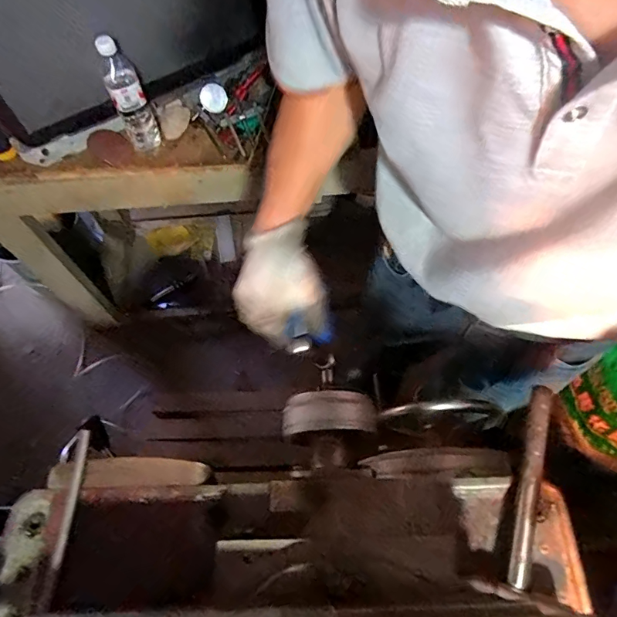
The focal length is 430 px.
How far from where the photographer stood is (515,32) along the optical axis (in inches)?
7.95

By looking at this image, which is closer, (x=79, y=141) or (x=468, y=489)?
(x=468, y=489)

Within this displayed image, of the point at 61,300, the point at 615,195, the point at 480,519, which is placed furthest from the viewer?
the point at 61,300

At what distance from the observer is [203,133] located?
0.96 m

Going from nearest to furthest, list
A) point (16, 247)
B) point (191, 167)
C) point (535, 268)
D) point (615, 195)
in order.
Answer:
point (615, 195)
point (535, 268)
point (191, 167)
point (16, 247)

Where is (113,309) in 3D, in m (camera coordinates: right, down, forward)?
(-0.673, 0.003, 1.506)

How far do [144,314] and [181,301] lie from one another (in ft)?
0.43

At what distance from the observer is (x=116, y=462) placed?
441 mm

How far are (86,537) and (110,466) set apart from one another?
0.212 ft

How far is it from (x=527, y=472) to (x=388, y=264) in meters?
0.33

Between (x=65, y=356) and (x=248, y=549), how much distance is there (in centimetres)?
149.7

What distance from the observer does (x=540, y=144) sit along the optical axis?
0.768 ft

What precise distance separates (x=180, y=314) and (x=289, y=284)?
1175 mm

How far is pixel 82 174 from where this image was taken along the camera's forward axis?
955 mm

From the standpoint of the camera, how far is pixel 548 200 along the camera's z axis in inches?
10.81

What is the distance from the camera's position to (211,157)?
93.4 centimetres

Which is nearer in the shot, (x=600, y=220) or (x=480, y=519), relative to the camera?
(x=600, y=220)

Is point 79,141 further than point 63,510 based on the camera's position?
Yes

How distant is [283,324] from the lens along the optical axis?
432 mm

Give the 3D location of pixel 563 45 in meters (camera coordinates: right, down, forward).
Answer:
(0.113, -0.116, 0.189)

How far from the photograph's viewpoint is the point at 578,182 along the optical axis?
0.25 metres

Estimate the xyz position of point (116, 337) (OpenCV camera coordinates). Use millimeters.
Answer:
(-641, 96, 1458)

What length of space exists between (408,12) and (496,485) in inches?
15.86
